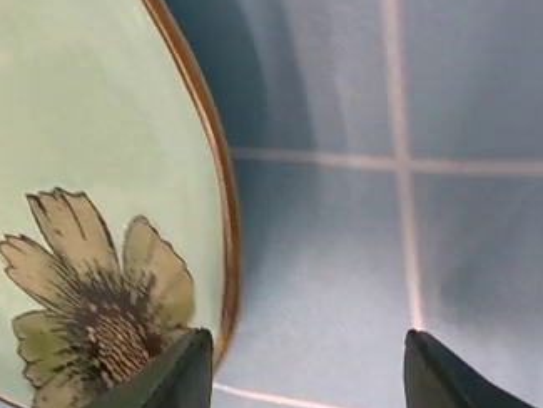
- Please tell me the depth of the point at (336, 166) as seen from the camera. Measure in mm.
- 148 millimetres
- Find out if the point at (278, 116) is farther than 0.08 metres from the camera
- Yes
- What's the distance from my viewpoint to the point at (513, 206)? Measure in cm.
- 13.2 centimetres
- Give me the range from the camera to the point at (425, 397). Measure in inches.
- 4.6 inches
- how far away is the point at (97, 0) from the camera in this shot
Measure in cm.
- 14.8 centimetres
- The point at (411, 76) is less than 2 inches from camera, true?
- No
